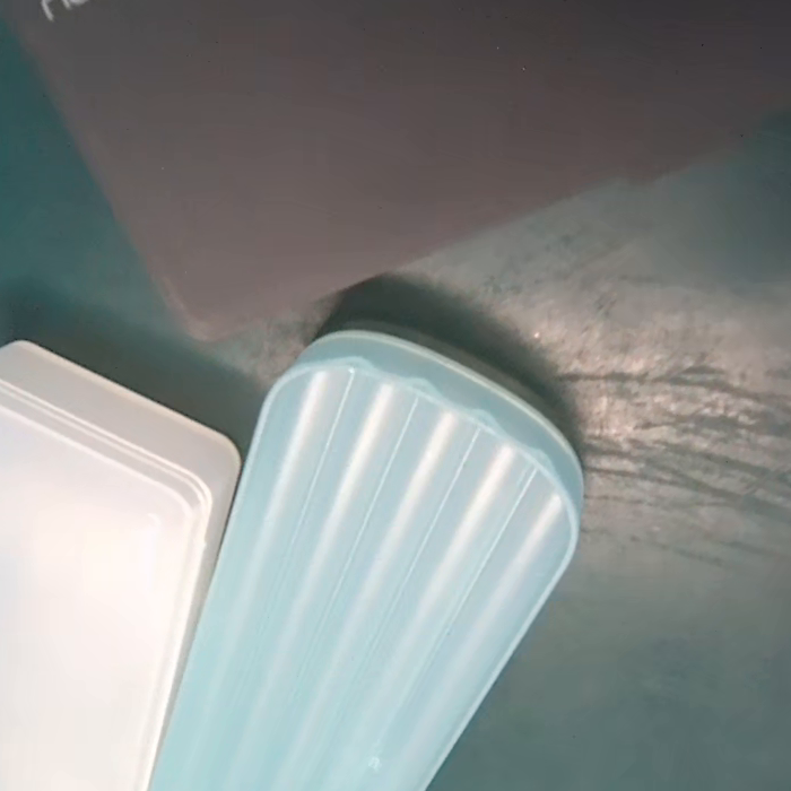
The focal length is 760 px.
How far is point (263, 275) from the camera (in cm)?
14.2
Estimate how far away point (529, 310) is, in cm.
16.1
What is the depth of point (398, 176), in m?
0.130
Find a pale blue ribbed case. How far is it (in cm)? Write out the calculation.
Pixel: (402, 529)
Endpoints: (216, 568), (466, 721)
Span in the image = sqrt((466 - 216)^2 + (721 - 568)^2) = 293 px
Real span ≈ 7.2 cm
Distance = focal length * real span / span in the image = 760 * 7.2 / 293 = 18.7 cm
